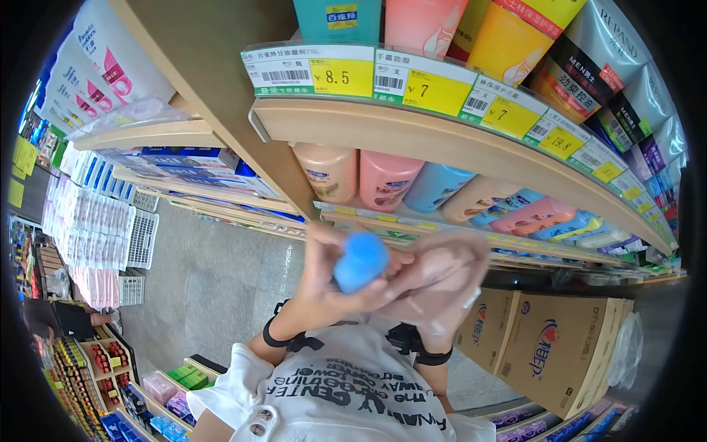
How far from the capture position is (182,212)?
1394 millimetres

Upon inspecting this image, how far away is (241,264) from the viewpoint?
4.353 feet

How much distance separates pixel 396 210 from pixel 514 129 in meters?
0.332

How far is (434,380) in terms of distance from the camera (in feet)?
0.922

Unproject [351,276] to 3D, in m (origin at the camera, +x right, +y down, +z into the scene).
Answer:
(0.000, 0.044, 0.167)

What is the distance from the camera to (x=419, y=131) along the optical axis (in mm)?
127

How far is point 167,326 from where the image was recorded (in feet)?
4.121

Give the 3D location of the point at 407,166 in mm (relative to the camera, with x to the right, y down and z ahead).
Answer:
(67, -61, 258)

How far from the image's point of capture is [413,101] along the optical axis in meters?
0.118

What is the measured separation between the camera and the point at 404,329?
28.5 cm

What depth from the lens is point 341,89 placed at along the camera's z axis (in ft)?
0.393

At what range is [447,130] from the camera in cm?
12.1

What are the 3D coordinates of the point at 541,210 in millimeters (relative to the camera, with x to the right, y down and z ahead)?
(304, -12, 266)
